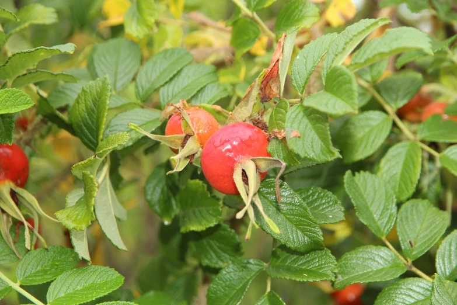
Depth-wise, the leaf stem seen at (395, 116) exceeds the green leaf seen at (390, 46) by 8.9 centimeters.
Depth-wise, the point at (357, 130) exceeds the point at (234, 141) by 6.8 centimeters.
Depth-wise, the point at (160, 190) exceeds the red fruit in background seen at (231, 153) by 7.8 centimeters.
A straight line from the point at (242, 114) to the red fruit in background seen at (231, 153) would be 2.6 centimeters long.
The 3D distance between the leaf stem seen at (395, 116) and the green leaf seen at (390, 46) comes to 9.4 centimeters.
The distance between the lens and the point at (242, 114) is 25.1 centimeters.
